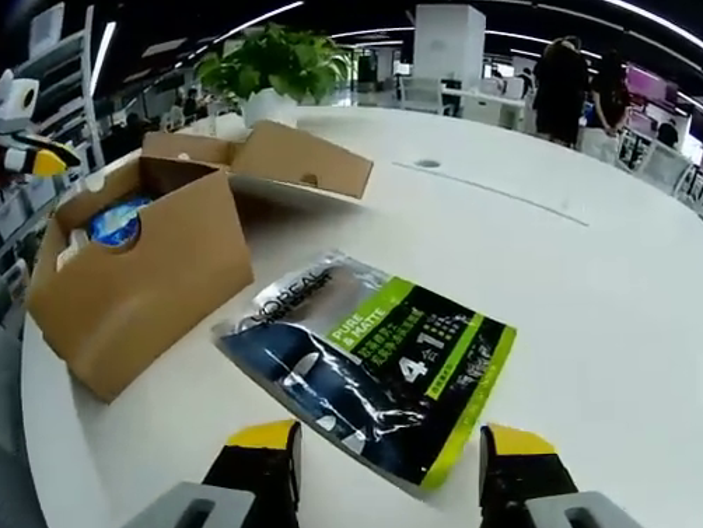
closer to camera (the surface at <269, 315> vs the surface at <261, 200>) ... The surface at <269, 315>
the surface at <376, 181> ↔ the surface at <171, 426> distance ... 34 centimetres
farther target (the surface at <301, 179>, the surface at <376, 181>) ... The surface at <376, 181>
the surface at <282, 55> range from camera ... 54 centimetres
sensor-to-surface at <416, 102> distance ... 285 centimetres
